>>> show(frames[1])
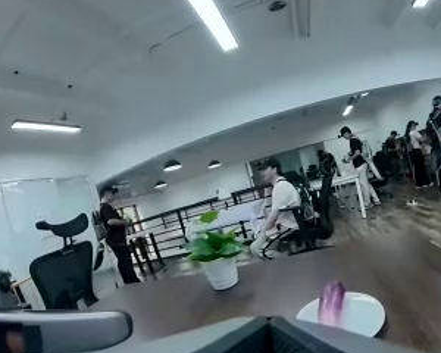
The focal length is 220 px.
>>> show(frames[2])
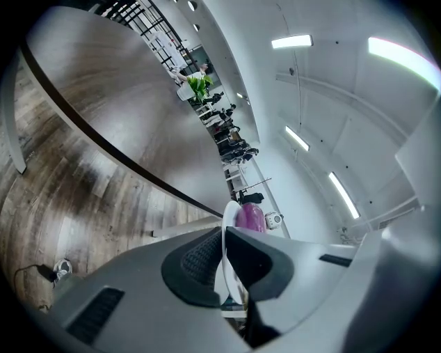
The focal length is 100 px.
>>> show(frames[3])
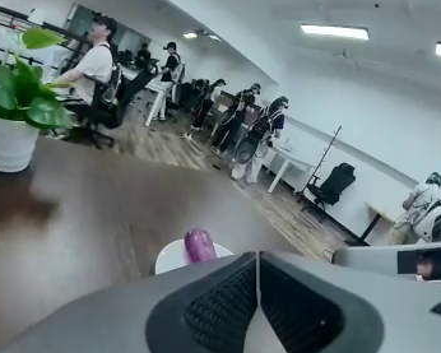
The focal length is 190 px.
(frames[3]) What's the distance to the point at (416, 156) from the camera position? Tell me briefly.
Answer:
Roughly 2.30 m from the viewpoint.
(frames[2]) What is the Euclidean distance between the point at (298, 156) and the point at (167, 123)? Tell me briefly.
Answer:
Somewhere around 4.93 m.
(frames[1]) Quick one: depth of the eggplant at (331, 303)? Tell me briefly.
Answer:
Looks like 0.30 m.
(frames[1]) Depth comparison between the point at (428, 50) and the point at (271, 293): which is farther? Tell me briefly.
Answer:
The point at (428, 50), by depth.
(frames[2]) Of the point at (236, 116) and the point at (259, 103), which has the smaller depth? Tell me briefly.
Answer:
The point at (259, 103) is closer.
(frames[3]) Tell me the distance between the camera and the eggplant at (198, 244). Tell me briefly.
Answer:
Close to 0.29 m.
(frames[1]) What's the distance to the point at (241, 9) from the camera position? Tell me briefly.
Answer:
Roughly 3.17 m from the viewpoint.
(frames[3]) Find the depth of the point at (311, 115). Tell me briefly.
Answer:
It's 3.80 m away.
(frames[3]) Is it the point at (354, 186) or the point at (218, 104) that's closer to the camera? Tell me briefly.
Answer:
It looks like the point at (354, 186) is nearer.
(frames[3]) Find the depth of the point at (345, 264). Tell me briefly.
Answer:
0.13 m.
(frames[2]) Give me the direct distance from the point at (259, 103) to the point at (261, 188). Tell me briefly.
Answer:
Just about 3.47 m.
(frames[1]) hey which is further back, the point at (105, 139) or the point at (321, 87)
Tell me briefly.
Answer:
It would be the point at (105, 139).
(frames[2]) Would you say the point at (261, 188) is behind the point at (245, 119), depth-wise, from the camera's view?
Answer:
nope
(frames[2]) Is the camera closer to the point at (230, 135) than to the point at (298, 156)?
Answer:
nope
